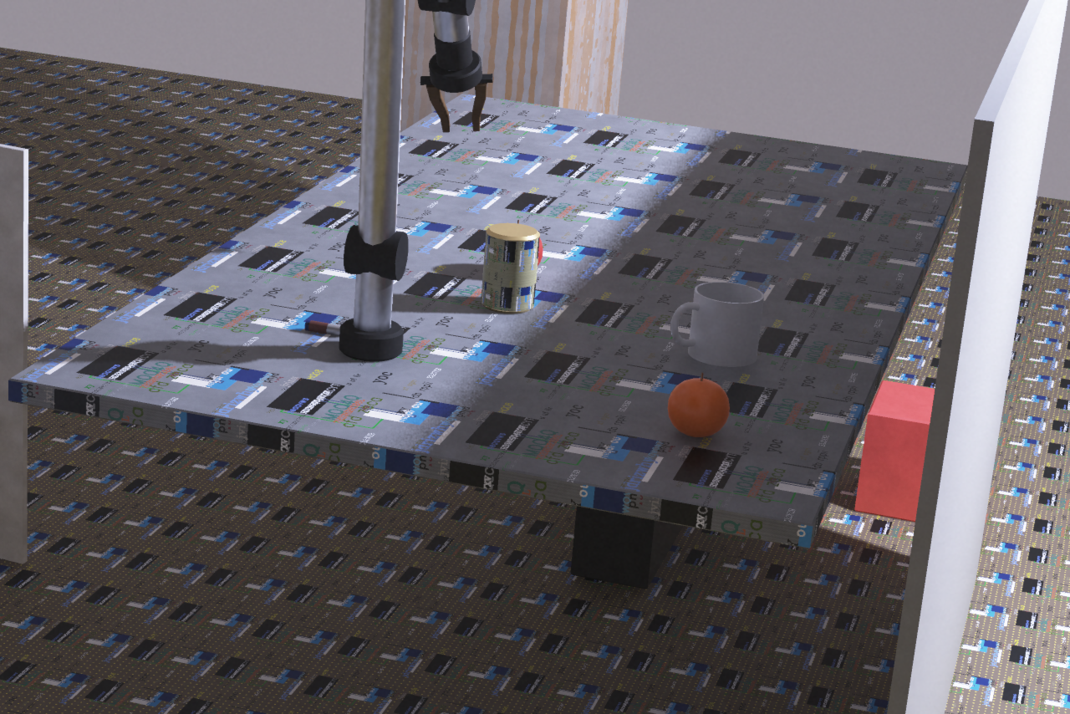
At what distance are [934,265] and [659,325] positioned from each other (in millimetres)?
3457

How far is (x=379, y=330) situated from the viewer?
2834mm

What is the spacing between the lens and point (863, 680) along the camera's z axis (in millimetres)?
3888

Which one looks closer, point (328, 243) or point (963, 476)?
point (963, 476)

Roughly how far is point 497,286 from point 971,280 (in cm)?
87.5

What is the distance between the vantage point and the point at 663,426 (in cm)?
269.3

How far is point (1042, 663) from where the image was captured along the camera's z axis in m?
4.006

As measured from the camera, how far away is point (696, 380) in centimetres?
265.5

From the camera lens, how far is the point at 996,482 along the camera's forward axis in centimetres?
481.8

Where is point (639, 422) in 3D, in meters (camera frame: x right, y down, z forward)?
(0.127, 0.079, 2.700)

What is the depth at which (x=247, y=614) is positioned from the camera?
394.1 centimetres

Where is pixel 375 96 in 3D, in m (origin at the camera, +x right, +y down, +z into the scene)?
(-0.194, -0.317, 2.715)

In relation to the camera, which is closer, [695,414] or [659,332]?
[695,414]

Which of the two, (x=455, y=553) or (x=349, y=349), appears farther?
(x=455, y=553)

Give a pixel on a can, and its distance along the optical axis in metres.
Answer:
[510, 267], 3.030 metres

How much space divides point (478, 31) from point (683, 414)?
94.96 inches

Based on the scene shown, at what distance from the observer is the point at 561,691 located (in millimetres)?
3762

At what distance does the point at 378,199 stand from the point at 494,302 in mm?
338

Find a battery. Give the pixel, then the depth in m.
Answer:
(322,328), 2.910 m
